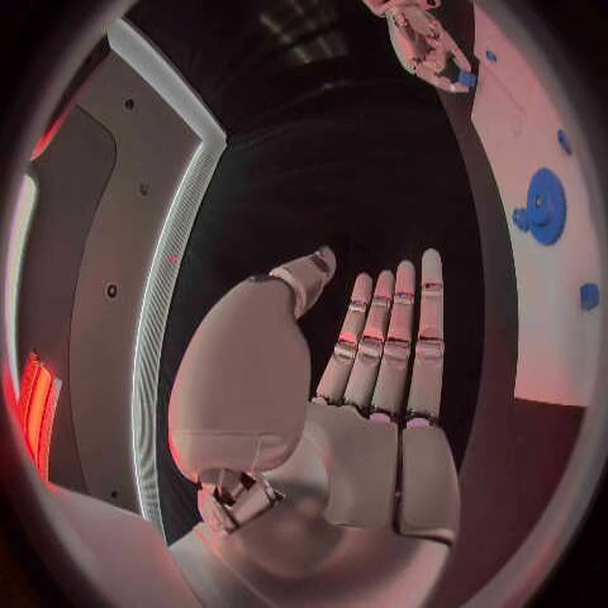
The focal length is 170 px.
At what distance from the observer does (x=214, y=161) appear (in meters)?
1.145

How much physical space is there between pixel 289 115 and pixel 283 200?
28.29 inches

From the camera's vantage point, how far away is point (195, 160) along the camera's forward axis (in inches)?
39.54

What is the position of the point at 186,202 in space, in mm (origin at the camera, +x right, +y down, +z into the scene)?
(-881, -605, 1008)

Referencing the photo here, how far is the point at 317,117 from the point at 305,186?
51.7 centimetres

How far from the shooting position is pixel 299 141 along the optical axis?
84.8cm

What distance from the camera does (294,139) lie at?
2.852 ft

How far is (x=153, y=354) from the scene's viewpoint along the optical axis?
34.75 inches

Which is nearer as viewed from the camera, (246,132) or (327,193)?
(327,193)

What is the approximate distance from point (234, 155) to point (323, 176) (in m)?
0.893

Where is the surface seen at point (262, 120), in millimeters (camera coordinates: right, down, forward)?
(-358, -1224, 1097)

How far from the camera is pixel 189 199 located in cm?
102.1

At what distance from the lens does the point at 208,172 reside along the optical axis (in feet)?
3.659

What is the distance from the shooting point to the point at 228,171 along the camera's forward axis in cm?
106.9

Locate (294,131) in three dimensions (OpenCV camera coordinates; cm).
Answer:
(-7.2, -89.0, 89.2)

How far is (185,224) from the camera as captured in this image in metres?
1.023

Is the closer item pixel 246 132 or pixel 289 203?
pixel 289 203

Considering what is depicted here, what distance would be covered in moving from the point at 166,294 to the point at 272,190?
910 mm

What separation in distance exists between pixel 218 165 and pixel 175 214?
52.2 cm

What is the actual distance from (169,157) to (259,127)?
73.3 centimetres
